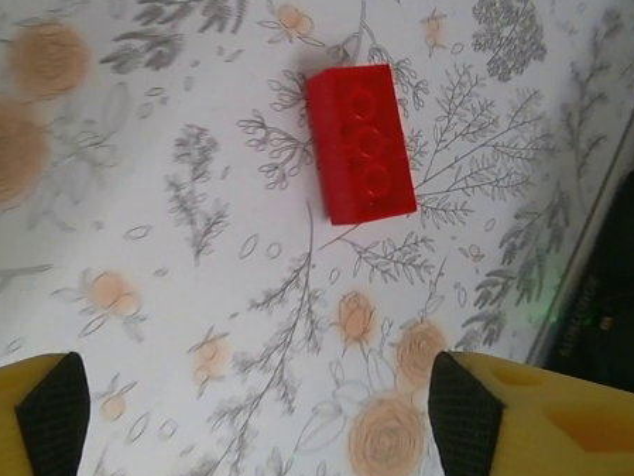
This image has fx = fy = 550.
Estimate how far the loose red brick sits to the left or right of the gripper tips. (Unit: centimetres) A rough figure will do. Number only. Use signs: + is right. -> 4
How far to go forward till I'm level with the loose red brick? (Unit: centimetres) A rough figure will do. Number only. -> 14
